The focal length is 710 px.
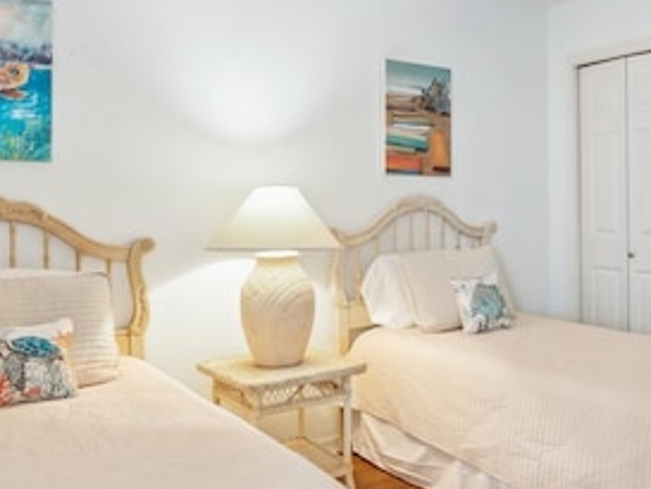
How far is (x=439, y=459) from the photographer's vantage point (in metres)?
2.96

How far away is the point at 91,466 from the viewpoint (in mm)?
1766

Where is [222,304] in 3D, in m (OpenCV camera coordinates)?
(-0.43, 0.26, 3.24)

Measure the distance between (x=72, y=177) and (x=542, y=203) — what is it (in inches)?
107

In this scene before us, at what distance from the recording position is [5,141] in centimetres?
277

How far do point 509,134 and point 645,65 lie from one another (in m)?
0.85

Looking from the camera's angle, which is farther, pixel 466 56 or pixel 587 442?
pixel 466 56

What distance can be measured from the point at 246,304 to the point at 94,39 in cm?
121

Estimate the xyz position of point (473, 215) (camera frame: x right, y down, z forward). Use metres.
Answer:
(0.86, -0.17, 4.01)

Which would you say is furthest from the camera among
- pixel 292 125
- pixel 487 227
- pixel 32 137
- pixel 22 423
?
pixel 487 227

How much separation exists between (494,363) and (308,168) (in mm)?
1307

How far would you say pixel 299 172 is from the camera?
3.41 meters

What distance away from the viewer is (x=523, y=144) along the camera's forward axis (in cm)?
419

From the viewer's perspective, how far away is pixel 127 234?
3015mm

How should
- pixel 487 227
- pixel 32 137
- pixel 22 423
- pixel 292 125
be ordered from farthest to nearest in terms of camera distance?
pixel 487 227
pixel 292 125
pixel 32 137
pixel 22 423

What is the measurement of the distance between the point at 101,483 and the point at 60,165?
1.56m

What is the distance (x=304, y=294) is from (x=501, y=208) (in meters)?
1.70

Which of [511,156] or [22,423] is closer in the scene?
[22,423]

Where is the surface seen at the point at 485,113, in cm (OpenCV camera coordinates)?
(94, -77, 402)

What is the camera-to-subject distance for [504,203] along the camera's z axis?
13.5 feet

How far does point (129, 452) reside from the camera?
1.85 meters

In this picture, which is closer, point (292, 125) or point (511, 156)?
point (292, 125)

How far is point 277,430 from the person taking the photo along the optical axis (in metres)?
3.41
